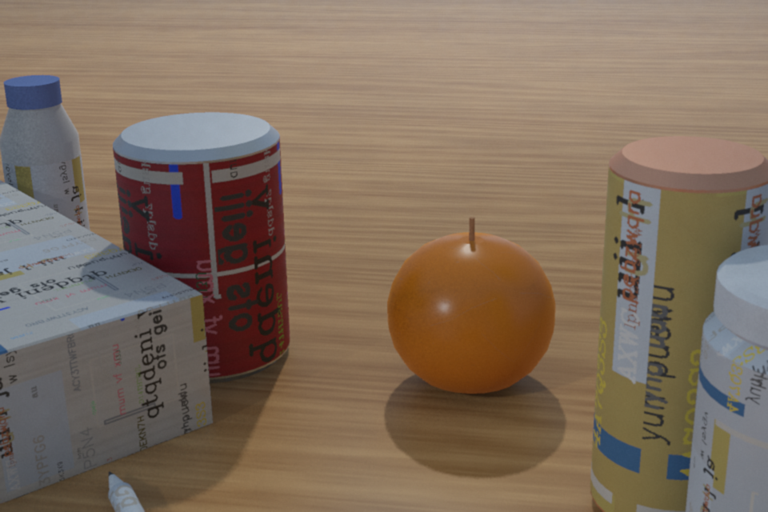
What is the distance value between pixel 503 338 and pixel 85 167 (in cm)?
47.7

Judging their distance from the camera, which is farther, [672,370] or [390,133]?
[390,133]

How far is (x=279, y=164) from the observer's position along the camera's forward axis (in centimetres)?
50.4

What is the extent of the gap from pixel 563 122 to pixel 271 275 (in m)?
0.494

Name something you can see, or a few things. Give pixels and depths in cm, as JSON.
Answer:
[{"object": "can", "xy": [212, 226], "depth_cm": 48.0}]

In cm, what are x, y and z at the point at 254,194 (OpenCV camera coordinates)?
(-5.6, -2.7, 48.7)

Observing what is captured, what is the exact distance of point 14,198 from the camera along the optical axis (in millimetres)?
575

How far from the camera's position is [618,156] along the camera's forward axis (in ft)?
1.214

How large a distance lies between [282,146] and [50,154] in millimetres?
286

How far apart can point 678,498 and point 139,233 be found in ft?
0.822

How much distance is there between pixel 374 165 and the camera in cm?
83.4

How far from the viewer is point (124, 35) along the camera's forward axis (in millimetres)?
1373

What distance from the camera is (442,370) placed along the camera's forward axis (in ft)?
1.545

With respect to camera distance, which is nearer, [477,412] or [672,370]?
[672,370]

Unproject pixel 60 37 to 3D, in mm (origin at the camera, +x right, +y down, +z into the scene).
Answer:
(-395, -267, 1370)

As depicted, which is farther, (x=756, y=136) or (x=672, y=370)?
(x=756, y=136)

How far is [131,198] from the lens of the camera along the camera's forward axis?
485 millimetres

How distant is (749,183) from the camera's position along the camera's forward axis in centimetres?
34.7
